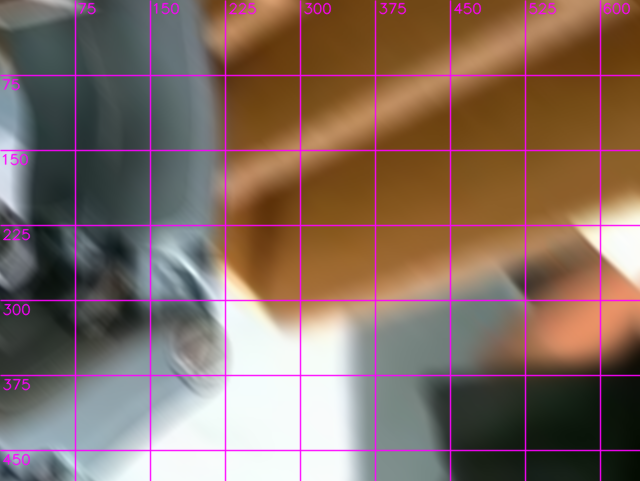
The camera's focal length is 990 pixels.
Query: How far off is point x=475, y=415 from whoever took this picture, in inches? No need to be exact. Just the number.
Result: 25
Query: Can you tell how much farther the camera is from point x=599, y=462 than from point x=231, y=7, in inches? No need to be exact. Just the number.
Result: 19
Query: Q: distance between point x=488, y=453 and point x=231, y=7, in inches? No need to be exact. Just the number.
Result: 21
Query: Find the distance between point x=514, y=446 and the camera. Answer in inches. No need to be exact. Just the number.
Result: 25
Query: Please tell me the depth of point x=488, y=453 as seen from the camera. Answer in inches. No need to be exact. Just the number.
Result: 25
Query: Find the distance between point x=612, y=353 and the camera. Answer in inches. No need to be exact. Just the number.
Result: 26
